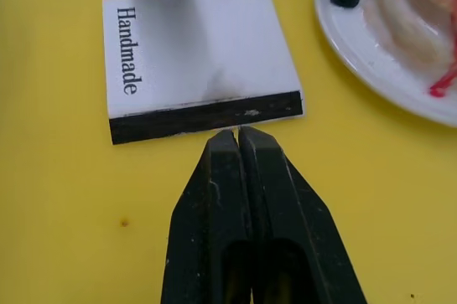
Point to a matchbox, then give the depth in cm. <198, 55>, 14.7 centimeters
